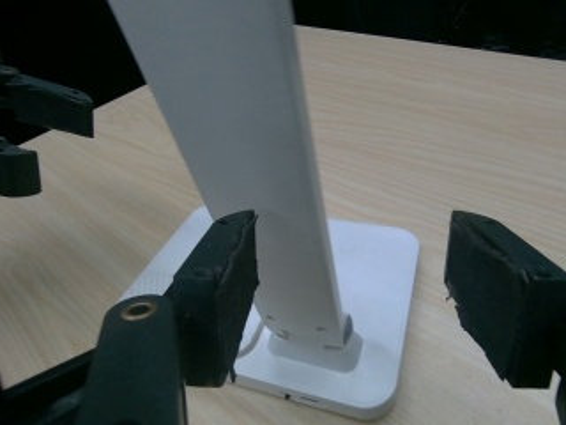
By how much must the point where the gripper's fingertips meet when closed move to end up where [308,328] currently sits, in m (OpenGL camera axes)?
(-0.008, -0.044, -0.055)

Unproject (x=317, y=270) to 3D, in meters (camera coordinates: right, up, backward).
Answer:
(0.012, -0.020, -0.133)

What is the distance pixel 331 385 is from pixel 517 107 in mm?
332

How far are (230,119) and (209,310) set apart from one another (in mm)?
50

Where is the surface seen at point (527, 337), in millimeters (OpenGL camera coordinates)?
(43, -22, -64)

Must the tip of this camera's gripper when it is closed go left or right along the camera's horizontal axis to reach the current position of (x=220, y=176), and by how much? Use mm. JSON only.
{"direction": "left", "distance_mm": 37}

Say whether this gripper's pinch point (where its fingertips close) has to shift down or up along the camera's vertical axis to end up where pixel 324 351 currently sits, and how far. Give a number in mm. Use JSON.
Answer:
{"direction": "down", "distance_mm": 59}

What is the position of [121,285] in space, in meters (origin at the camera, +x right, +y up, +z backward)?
(-0.110, -0.050, -0.274)

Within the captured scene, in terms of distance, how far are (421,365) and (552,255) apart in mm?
116

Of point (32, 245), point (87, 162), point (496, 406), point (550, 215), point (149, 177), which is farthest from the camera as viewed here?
point (87, 162)

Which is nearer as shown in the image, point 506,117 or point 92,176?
point 506,117

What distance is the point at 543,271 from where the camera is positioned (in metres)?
0.062

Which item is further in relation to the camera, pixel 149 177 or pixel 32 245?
pixel 149 177

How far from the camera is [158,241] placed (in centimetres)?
30.2

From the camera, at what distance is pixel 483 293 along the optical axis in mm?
75

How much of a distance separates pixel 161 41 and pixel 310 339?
5.28 inches

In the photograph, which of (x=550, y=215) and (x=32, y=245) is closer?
(x=550, y=215)

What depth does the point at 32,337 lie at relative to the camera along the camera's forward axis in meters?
0.255

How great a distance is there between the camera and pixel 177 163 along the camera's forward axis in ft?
1.250

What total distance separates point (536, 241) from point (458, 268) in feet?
0.652

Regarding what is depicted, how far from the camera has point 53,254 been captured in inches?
12.31

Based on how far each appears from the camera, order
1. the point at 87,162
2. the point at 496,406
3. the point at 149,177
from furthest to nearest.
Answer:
the point at 87,162 → the point at 149,177 → the point at 496,406

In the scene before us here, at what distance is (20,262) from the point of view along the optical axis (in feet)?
1.021

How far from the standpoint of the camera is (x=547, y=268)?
0.063 metres

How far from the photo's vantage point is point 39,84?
0.215m

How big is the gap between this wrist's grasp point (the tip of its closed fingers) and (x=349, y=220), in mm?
174

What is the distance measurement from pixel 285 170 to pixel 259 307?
0.082 metres
